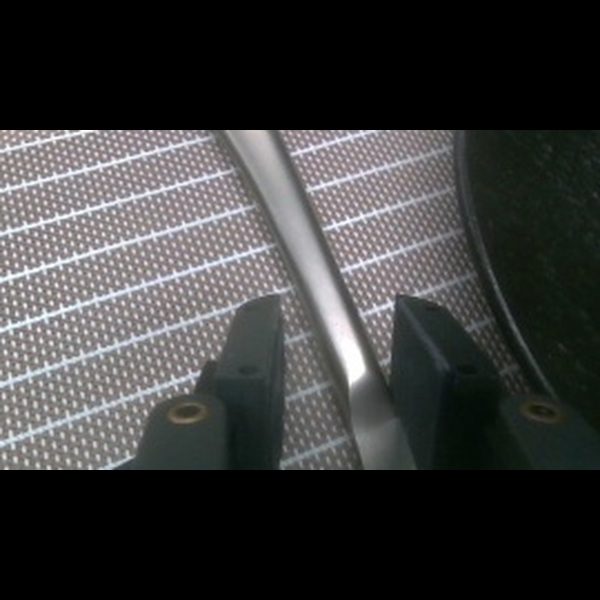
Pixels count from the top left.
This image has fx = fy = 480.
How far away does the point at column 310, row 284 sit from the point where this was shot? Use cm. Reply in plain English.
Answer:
Close to 11.3 centimetres.
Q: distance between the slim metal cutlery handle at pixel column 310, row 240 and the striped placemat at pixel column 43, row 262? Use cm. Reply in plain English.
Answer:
It comes to 6.4 centimetres.
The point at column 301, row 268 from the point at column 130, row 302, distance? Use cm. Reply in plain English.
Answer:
Roughly 4.1 centimetres in a straight line.
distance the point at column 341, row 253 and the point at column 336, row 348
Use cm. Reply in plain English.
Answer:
Around 3.4 centimetres, point to point.
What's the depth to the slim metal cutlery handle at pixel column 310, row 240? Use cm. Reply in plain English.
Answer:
I'd estimate 11.9 centimetres.
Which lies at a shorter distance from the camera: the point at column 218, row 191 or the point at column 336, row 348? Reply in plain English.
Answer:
That's the point at column 336, row 348.
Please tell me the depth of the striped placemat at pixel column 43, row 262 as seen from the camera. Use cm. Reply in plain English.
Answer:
Maybe 11.4 centimetres.
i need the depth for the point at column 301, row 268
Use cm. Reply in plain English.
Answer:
I'd estimate 11.7 centimetres.
